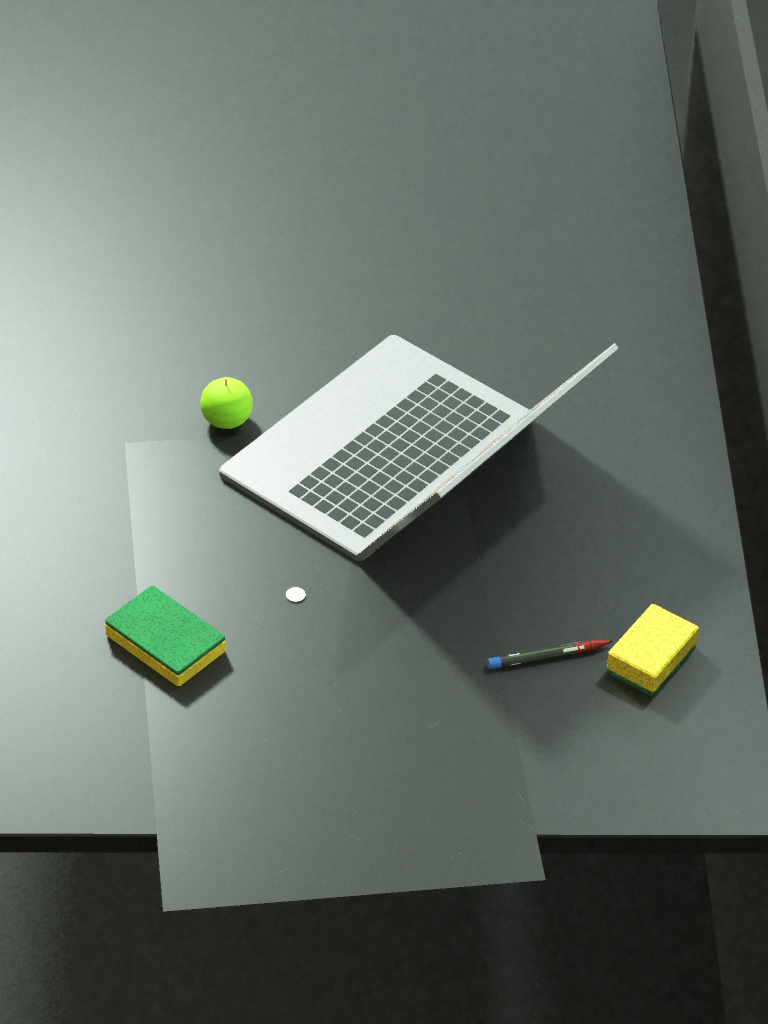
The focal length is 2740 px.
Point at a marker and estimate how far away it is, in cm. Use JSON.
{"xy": [545, 653], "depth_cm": 290.0}
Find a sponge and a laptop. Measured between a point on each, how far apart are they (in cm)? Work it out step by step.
Sponge: pixel (165, 635), depth ≈ 288.5 cm
Laptop: pixel (381, 445), depth ≈ 311.9 cm
Gap across the image ≈ 30.6 cm
Depth gap = 311.9 - 288.5 = 23.4 cm
Distance = sqrt(gap across the image^2 + depth gap^2) = sqrt(30.6^2 + 23.4^2) = 38.5 cm
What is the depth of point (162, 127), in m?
3.56
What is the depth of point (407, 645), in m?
2.92
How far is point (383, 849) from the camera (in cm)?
272.0
